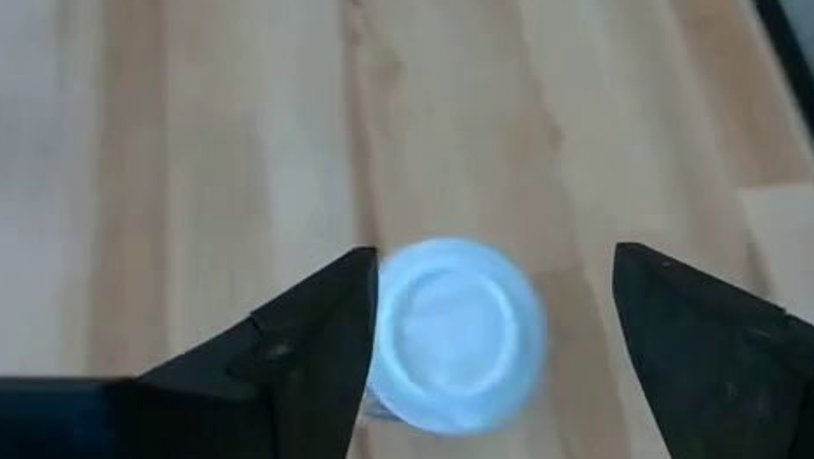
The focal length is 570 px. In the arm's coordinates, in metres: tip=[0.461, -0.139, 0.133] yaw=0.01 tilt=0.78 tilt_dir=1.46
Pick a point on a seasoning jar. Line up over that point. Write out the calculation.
Seasoning jar: pixel (445, 332)
Going straight down, the gripper lands at: (469, 297)
Gap right in the image ≈ -0.006 m
Gap up in the image ≈ -0.008 m
Image right, in the arm's axes = (cos(yaw), sin(yaw)) = (cos(0.01), sin(0.01)) = (1.000, 0.010)
Image up, in the arm's axes = (-sin(yaw), cos(yaw)) = (-0.010, 1.000)
Move = gap right * image right + gap up * image up = -0.006 * (1.000, 0.010) + (-0.008) * (-0.010, 1.000) = (-0.006, -0.008) m
New position = tip + move = (0.461, -0.139) + (-0.006, -0.008) = (0.455, -0.147) m
Distance to move = sqrt((-0.006)^2 + (-0.008)^2) = 0.010 m
Lined up before the move (within 0.02 m)? 0.010 < 0.02, so yes
